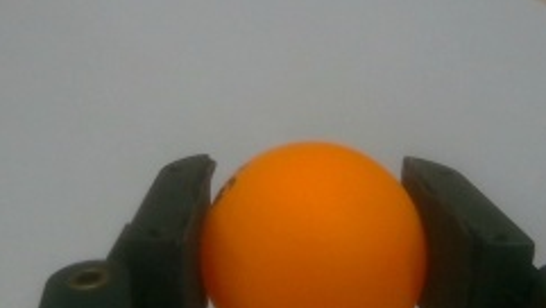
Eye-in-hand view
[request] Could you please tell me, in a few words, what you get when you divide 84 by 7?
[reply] It's twelve
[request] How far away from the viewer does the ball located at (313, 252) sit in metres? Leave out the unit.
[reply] 0.073
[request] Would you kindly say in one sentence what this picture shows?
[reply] An orange ball sits between two dark gripper jaws in front of a plain grey surface.
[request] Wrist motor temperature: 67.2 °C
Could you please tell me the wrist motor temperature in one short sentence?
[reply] The wrist motor temperature is 67.2 °C.
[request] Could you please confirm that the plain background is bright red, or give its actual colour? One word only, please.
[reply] Grey
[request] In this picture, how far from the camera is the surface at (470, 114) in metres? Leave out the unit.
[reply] 0.229
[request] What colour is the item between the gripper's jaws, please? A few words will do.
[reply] Bright orange
